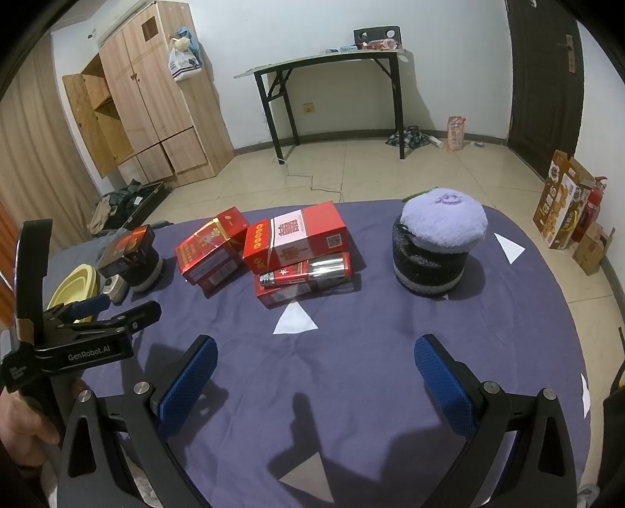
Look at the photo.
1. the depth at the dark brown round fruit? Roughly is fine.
Not visible
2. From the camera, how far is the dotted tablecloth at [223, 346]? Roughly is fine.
Not found
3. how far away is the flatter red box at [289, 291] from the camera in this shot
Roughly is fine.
211 millimetres
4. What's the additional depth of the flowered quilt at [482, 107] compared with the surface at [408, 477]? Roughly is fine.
Flowered quilt not visible
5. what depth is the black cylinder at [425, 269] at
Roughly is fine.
163 millimetres
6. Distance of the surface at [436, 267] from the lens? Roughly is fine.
158 millimetres
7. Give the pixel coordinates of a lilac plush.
[443, 222]
